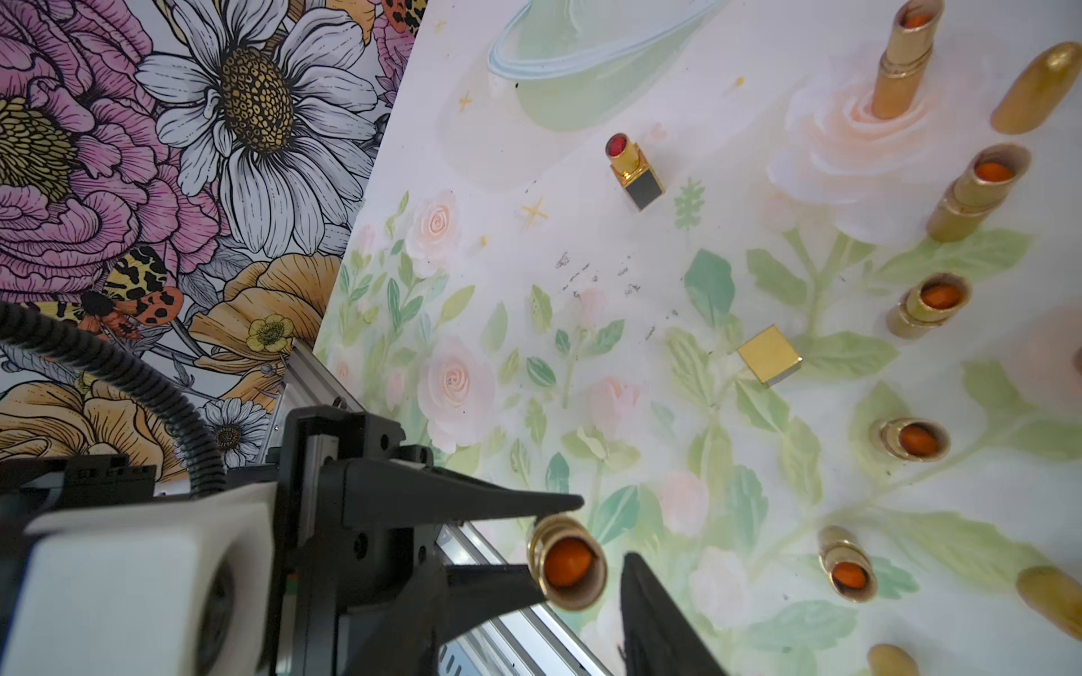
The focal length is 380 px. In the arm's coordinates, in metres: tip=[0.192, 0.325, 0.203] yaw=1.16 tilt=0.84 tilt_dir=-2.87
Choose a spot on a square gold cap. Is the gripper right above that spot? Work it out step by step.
Square gold cap: at (768, 353)
Spot straight below the gripper: (703, 475)
Offset right in the picture ≈ 0.044 m
Offset up in the picture ≈ 0.067 m
Picture right, in the arm's axes = (cos(yaw), sin(yaw)) = (cos(1.16), sin(1.16)) = (0.399, 0.917)
Picture up, in the arm's axes = (-sin(yaw), cos(yaw)) = (-0.917, 0.399)
Move = offset right · picture right + offset up · picture up = 0.044 · (0.399, 0.917) + 0.067 · (-0.917, 0.399) = (-0.044, 0.067) m
Target = tip + move = (0.192, 0.325) + (-0.044, 0.067) = (0.148, 0.392) m
Distance to move = √((-0.044)² + 0.067²) = 0.080 m
Lined up (within 0.02 m)? 0.080 ≥ 0.02, so no
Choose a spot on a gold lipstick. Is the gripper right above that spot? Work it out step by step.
Gold lipstick: at (907, 54)
Spot straight below the gripper: (703, 475)
Offset right in the picture ≈ 0.113 m
Offset up in the picture ≈ 0.197 m
Picture right, in the arm's axes = (cos(yaw), sin(yaw)) = (cos(1.16), sin(1.16)) = (0.399, 0.917)
Picture up, in the arm's axes = (-sin(yaw), cos(yaw)) = (-0.917, 0.399)
Move = offset right · picture right + offset up · picture up = 0.113 · (0.399, 0.917) + 0.197 · (-0.917, 0.399) = (-0.136, 0.182) m
Target = tip + move = (0.192, 0.325) + (-0.136, 0.182) = (0.056, 0.507) m
Distance to move = √((-0.136)² + 0.182²) = 0.227 m
Lined up (within 0.02 m)? 0.227 ≥ 0.02, so no
